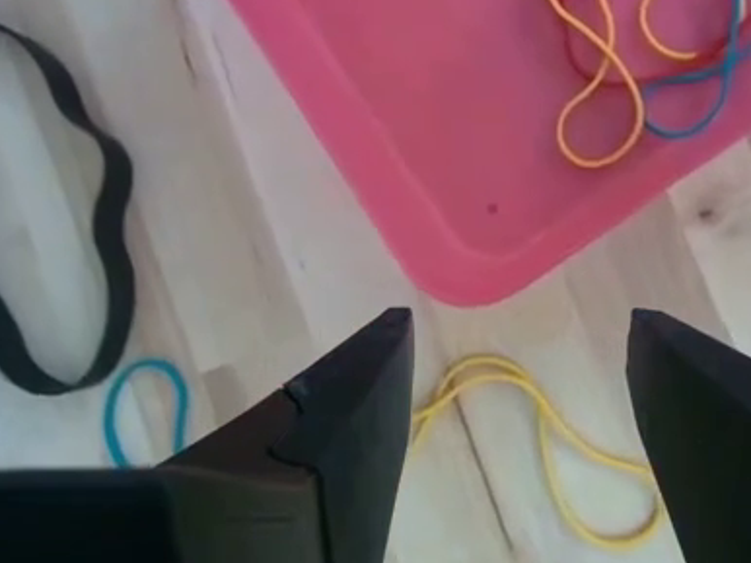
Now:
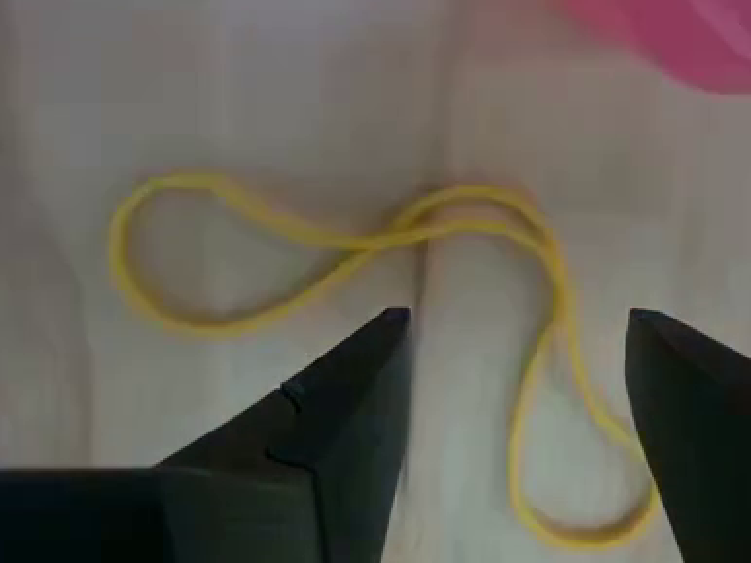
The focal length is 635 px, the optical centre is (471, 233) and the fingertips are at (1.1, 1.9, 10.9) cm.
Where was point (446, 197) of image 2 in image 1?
[456, 370]
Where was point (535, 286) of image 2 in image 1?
[523, 400]
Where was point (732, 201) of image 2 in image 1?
[604, 303]
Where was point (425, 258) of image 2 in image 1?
[460, 408]
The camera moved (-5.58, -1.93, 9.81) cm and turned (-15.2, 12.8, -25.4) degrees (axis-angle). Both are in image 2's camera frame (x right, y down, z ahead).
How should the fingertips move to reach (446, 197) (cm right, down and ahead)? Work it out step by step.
Same point in image 1: (456, 370)
Lens distortion: small
Without the rotation = (456, 370) rotated by (15.2, -12.8, 25.4) degrees = (294, 154)
Parallax in x = 294 − 446 = -152 px
Pixels from centre = 294 − 471 = -177 px
Depth = (focal length × move right − pixels from centre × move ahead) ÷ parallax = (635 × (-5.58) − (-177) × 9.81) ÷ (-152) = (-3543.3 − (-1736.37)) ÷ (-152) = -1806.93 ÷ (-152) = 11.9 cm
Right of the camera = (x − centre x) × depth ÷ focal length = (446 − 471) × 11.9 ÷ 635 = -0.5 cm
Down from the camera = (y − centre y) × depth ÷ focal length = (197 − 233) × 11.9 ÷ 635 = -0.7 cm
Offset = (right, down, depth) − fingertips = (-0.5, -0.7, 11.9) − (1.1, 1.9, 10.9) = (-1.6, -2.6, 1.0) cm
Is that point where the fingertips would close? no
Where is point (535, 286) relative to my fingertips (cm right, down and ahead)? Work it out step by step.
Same point in image 1: (523, 400)
Lens distortion: small
Without the rotation = (523, 400) rotated by (15.2, -12.8, 25.4) degrees = (346, 209)
Parallax in x = 346 − 535 = -189 px
Pixels from centre = 346 − 471 = -125 px
Depth = (focal length × move right − pixels from centre × move ahead) ÷ parallax = (635 × (-5.58) − (-125) × 9.81) ÷ (-189) = (-3543.3 − (-1226.25)) ÷ (-189) = -2317.05 ÷ (-189) = 12.3 cm
Right of the camera = (x − centre x) × depth ÷ focal length = (535 − 471) × 12.3 ÷ 635 = 1.2 cm
Down from the camera = (y − centre y) × depth ÷ focal length = (286 − 233) × 12.3 ÷ 635 = 1.0 cm
Offset = (right, down, depth) − fingertips = (1.2, 1.0, 12.3) − (1.1, 1.9, 10.9) = (0.1, -0.9, 1.4) cm
Is that point where the fingertips would close? maybe
